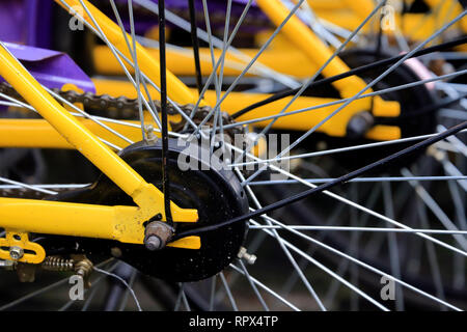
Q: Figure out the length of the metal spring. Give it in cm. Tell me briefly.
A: around 2.5 cm
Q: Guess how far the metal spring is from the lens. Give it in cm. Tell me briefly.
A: Depth: 69.8 cm.
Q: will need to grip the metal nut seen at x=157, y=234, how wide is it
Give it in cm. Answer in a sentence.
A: I'd put it at 1.9 cm.
